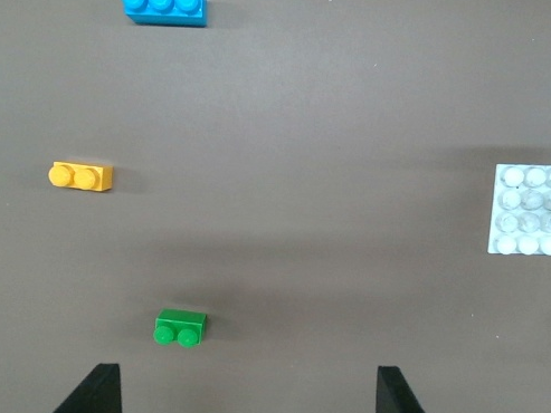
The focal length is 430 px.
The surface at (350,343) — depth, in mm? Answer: 636 millimeters
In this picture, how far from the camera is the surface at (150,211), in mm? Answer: 601 millimeters
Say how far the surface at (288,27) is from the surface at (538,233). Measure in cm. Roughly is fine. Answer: 45 centimeters
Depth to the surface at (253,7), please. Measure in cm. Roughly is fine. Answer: 56 centimeters
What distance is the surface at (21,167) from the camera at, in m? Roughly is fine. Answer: 0.59 meters
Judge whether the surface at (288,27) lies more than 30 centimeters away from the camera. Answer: yes
